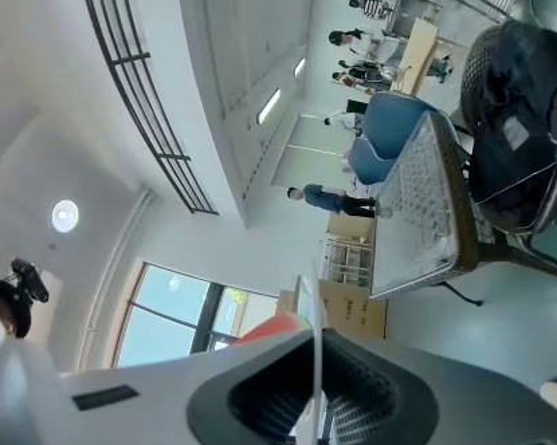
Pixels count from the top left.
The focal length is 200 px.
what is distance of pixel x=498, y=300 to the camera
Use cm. 58 cm.
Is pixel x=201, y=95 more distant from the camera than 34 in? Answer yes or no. Yes.
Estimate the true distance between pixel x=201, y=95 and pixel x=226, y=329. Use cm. 376 cm.
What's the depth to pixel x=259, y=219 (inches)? 176 in.
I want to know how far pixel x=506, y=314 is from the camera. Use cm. 50 cm.
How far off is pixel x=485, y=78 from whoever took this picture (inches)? 13 in.
